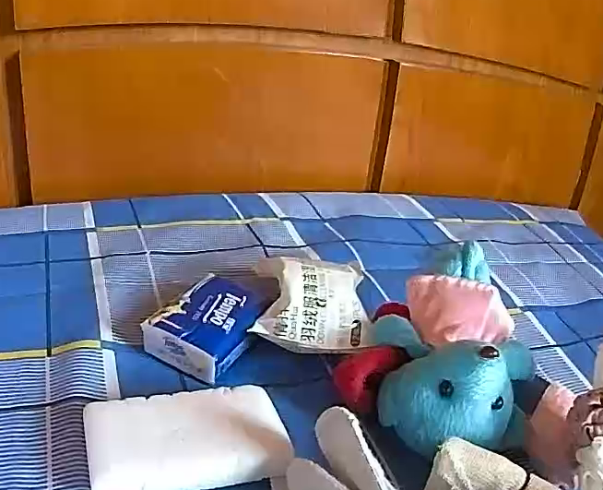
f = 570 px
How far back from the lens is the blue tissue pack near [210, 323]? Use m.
0.329 m
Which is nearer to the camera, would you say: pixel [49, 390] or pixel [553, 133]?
Pixel [49, 390]
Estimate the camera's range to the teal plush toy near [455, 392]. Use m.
0.276 m
